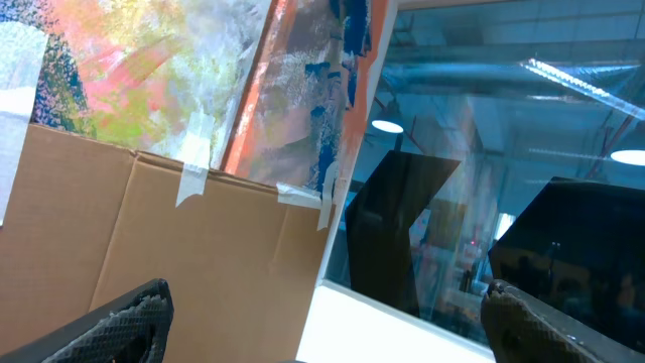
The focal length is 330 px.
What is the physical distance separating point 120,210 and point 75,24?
0.246m

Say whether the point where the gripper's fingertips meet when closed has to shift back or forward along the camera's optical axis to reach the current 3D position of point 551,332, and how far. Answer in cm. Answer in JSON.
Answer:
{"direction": "back", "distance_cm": 3.0}

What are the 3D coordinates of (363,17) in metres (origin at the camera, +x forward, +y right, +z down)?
(0.874, 0.103, -0.442)

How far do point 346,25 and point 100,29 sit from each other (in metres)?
0.568

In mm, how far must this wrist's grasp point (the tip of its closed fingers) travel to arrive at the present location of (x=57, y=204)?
460

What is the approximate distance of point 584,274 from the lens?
0.686 metres

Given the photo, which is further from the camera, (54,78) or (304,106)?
(304,106)

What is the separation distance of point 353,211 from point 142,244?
1.934 ft

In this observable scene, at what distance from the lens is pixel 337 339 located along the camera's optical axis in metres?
0.912

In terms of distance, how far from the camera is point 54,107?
0.396 m

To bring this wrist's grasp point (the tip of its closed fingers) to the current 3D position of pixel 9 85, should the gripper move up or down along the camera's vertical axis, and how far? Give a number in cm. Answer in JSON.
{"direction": "up", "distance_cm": 14.2}

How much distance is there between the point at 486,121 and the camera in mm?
822

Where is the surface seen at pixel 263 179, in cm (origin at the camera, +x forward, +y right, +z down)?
(70.1, -13.1, -0.5)

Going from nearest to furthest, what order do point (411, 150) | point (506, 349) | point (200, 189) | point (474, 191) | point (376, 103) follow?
point (506, 349) → point (200, 189) → point (474, 191) → point (411, 150) → point (376, 103)

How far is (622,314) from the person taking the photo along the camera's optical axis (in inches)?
25.60

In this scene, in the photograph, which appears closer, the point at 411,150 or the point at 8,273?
the point at 8,273

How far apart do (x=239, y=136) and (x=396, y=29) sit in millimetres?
627

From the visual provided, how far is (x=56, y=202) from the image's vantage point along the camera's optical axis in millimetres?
408

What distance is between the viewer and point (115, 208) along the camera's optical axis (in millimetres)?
467

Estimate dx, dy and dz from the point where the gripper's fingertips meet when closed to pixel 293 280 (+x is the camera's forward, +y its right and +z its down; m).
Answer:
(0.760, -0.081, 0.223)

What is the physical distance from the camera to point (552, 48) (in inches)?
30.35

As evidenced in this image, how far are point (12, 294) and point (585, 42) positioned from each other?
112.9 centimetres

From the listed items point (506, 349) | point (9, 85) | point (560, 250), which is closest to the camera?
point (506, 349)

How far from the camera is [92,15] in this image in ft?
1.342

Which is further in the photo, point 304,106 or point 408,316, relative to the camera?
point 408,316

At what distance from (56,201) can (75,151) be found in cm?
6.6

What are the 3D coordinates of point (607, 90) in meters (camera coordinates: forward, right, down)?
(0.712, 0.621, -0.203)
